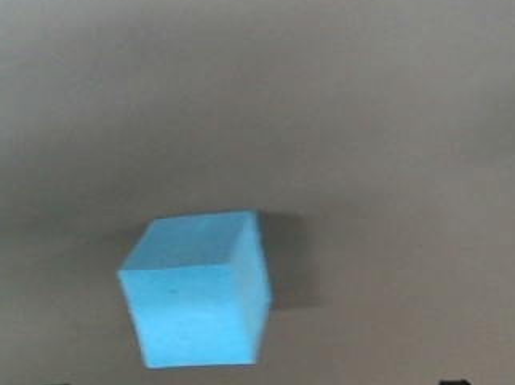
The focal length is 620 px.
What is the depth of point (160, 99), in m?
0.328
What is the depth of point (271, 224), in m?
0.350
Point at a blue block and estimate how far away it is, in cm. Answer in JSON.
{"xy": [192, 278], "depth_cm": 28.5}
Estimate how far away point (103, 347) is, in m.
0.396
